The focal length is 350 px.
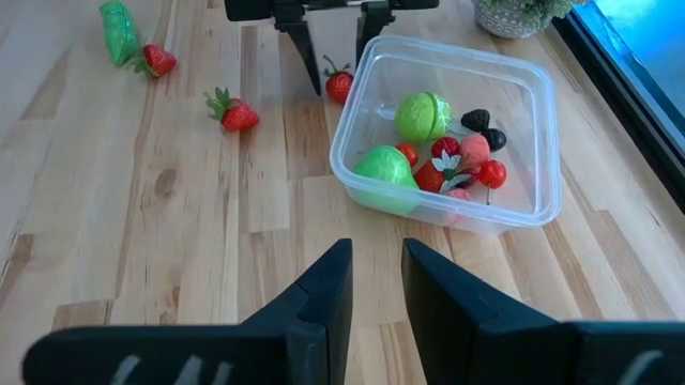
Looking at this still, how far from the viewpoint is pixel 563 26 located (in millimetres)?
472

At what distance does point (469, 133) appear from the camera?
354 millimetres

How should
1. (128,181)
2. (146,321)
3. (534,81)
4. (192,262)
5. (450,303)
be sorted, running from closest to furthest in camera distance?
(450,303)
(146,321)
(192,262)
(128,181)
(534,81)

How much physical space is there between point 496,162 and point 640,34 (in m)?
0.343

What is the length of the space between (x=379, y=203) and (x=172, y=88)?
0.246 metres

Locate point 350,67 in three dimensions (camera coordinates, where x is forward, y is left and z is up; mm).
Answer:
(388, -4, 141)

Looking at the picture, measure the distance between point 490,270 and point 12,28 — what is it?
55.2 centimetres

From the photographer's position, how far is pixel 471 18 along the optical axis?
454 millimetres

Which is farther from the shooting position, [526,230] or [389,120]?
[389,120]

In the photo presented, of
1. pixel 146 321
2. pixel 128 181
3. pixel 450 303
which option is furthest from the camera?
pixel 128 181

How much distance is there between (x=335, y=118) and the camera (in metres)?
0.351

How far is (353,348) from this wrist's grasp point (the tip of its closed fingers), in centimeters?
16.9

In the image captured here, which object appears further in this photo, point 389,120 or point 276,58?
point 276,58

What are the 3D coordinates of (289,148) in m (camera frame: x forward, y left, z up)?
(0.330, 0.054, 0.044)

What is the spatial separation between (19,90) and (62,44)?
0.071 m

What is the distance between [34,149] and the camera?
12.23 inches

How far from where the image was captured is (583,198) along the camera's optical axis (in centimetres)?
32.7

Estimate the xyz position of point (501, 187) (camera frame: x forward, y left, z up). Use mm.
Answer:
(325, -145, 7)

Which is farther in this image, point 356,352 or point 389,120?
point 389,120

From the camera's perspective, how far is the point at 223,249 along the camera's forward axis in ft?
0.913

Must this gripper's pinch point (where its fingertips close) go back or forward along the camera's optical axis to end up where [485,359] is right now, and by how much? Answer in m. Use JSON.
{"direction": "back", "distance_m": 0.054}

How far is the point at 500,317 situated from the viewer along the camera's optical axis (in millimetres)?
61

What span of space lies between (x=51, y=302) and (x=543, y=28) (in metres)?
0.567

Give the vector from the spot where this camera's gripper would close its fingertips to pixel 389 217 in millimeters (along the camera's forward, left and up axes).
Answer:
(194, -26, -1)

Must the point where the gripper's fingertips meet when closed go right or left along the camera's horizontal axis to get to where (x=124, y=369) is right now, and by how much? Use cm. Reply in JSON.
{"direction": "left", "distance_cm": 3.4}

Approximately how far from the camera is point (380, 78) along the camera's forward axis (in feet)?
1.188

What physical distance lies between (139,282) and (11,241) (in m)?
0.110
